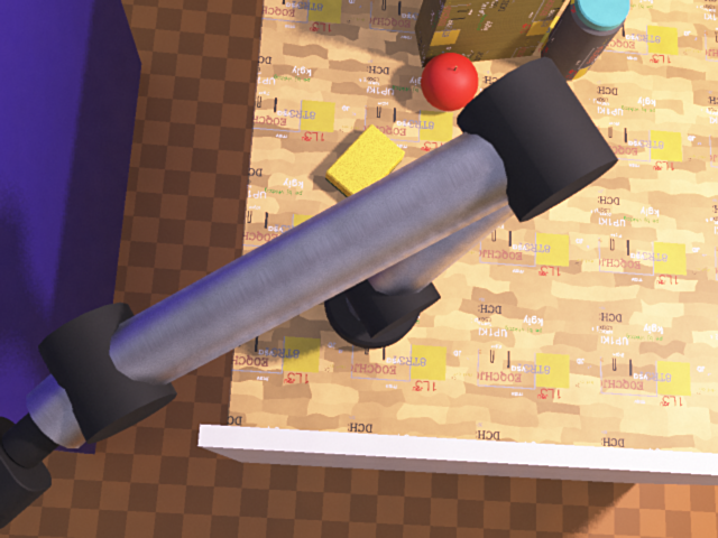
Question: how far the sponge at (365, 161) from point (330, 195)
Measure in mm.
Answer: Around 64 millimetres.

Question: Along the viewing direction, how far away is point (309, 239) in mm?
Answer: 744 millimetres, roughly.

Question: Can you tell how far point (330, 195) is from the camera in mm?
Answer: 1147 millimetres or so.

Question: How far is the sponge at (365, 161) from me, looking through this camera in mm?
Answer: Its depth is about 1132 millimetres.

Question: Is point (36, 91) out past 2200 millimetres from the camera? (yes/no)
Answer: no

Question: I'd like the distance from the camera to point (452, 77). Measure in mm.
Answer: I'd estimate 1125 millimetres.

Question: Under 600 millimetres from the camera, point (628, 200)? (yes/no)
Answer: no

